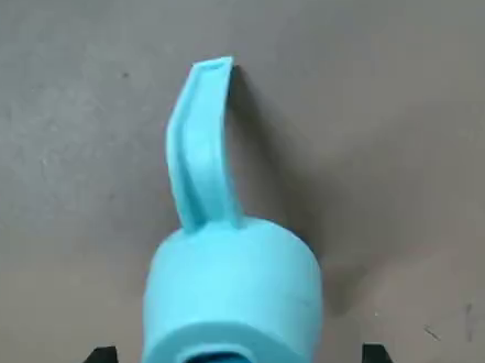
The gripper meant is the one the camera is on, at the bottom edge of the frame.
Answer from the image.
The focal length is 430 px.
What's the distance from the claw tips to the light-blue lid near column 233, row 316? 42 millimeters.
